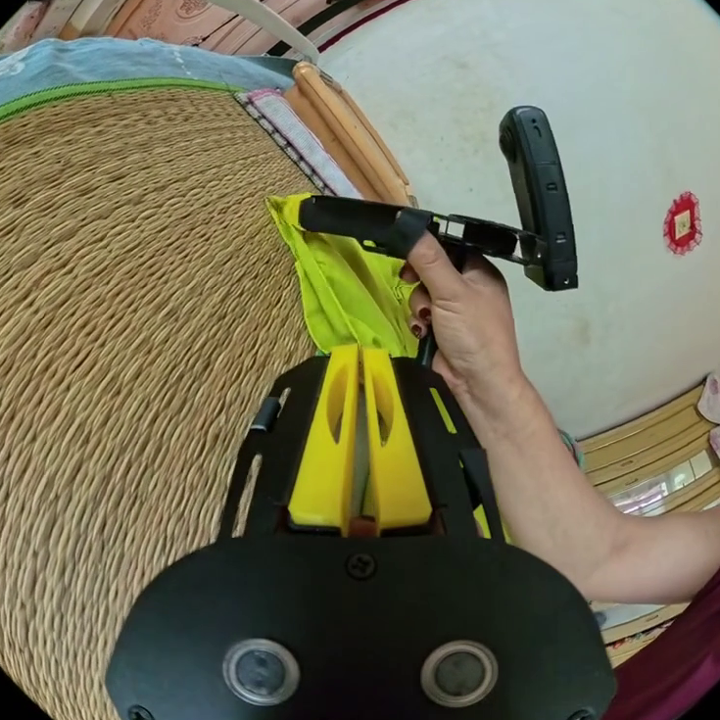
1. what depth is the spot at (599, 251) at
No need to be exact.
roughly 93 centimetres
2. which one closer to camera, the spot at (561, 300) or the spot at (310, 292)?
the spot at (310, 292)
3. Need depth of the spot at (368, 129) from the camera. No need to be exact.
roughly 74 centimetres
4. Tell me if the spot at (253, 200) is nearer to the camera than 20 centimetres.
no
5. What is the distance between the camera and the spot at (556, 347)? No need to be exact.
roughly 137 centimetres
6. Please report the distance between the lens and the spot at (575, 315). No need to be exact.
roughly 120 centimetres
